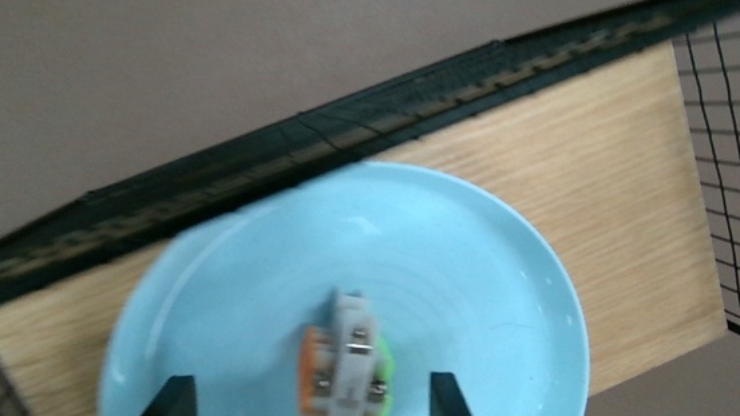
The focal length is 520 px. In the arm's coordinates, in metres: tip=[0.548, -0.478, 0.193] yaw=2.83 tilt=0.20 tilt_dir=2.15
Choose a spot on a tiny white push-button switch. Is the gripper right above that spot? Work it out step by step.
Tiny white push-button switch: at (341, 403)
Spot straight below the gripper: (311, 377)
Error right in the image ≈ 0.009 m
Error up in the image ≈ -0.009 m
Image right, in the arm's axes = (cos(yaw), sin(yaw)) = (cos(2.83), sin(2.83)) = (-0.952, 0.307)
Image up, in the arm's axes = (-sin(yaw), cos(yaw)) = (-0.307, -0.952)
Move = error right · image right + error up · image up = 0.009 · (-0.952, 0.307) + (-0.009) · (-0.307, -0.952) = (-0.006, 0.011) m
Target = tip + move = (0.548, -0.478) + (-0.006, 0.011) = (0.542, -0.467) m
Distance to move = √((-0.006)² + 0.011²) = 0.013 m
Lined up (within 0.02 m)? 0.013 < 0.02, so yes
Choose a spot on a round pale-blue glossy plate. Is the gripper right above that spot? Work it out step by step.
Round pale-blue glossy plate: at (489, 274)
Spot straight below the gripper: (311, 377)
Error right in the image ≈ 0.072 m
Error up in the image ≈ 0.023 m
Image right, in the arm's axes = (cos(yaw), sin(yaw)) = (cos(2.83), sin(2.83)) = (-0.952, 0.307)
Image up, in the arm's axes = (-sin(yaw), cos(yaw)) = (-0.307, -0.952)
Move = error right · image right + error up · image up = 0.072 · (-0.952, 0.307) + 0.023 · (-0.307, -0.952) = (-0.076, 0.000) m
Target = tip + move = (0.548, -0.478) + (-0.076, 0.000) = (0.472, -0.478) m
Distance to move = √((-0.076)² + 0.000²) = 0.076 m
Lined up (within 0.02 m)? 0.076 ≥ 0.02, so no
